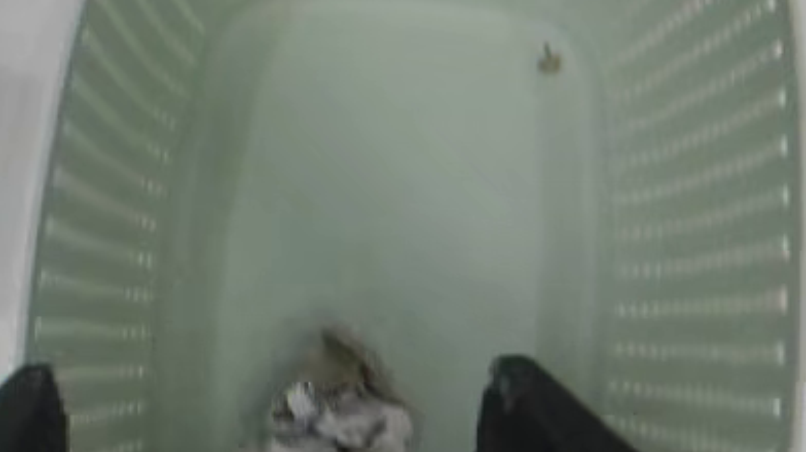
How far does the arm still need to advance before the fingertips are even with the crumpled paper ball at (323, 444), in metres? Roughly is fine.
0.13 metres.
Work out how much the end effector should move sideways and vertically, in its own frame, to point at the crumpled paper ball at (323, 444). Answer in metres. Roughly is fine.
0.02 metres to the right / 0.11 metres down.
